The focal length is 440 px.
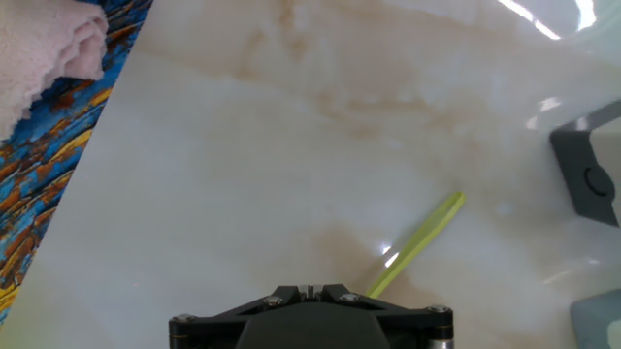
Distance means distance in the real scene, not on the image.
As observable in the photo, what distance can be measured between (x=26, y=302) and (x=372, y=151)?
0.873ft

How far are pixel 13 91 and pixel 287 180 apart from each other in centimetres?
17.8

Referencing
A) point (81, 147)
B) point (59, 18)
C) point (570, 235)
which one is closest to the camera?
point (59, 18)

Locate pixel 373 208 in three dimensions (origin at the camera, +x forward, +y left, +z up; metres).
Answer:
(0.325, -0.044, -0.021)

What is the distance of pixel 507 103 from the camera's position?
327 millimetres

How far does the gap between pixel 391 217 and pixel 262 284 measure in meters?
0.108

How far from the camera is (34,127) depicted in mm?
295

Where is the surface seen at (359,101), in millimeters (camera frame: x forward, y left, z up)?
(316, -33, 57)

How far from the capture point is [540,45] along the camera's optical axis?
0.325m

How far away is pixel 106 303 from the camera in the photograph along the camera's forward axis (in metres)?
0.312

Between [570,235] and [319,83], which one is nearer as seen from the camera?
[319,83]

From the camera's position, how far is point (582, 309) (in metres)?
0.341

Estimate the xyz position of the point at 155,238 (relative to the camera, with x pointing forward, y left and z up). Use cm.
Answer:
(31.1, 11.2, -4.1)

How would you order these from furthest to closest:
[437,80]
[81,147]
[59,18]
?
[437,80] > [81,147] > [59,18]

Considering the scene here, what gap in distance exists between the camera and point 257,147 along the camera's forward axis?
0.312m

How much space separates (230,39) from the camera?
0.990 feet

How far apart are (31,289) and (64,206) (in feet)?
0.209

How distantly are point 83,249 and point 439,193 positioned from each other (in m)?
0.258

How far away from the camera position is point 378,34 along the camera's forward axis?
0.312 metres

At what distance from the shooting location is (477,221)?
13.19 inches

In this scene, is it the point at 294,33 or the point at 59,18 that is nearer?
the point at 59,18

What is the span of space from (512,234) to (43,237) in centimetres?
34.2

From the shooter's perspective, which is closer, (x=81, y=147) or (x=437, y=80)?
(x=81, y=147)
